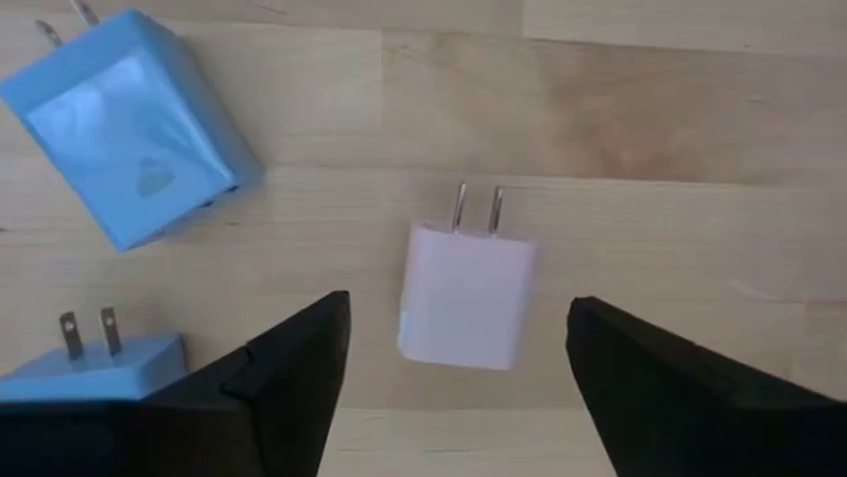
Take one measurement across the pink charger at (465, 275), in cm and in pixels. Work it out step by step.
True span ≈ 4.1 cm
Edge pixels: (406, 267), (531, 284)
Span in the image = √((531 - 406)² + (284 - 267)²) = 126 px
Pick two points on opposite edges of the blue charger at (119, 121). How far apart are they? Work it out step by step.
True span ≈ 5.1 cm
Edge pixels: (58, 168), (195, 64)
Span in the image = √((195 - 58)² + (168 - 64)²) = 172 px
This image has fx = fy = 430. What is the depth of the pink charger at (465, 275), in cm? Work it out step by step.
Depth = focal length · true span / span in the image = 430 · 4.1 / 126 = 14.0 cm
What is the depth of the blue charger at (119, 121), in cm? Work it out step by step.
Depth = focal length · true span / span in the image = 430 · 5.1 / 172 = 12.8 cm
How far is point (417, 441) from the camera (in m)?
0.175
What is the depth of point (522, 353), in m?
0.171
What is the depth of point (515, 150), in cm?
15.8
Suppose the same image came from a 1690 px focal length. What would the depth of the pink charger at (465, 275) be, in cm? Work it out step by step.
Depth = focal length · true span / span in the image = 1690 · 4.1 / 126 = 55.0 cm
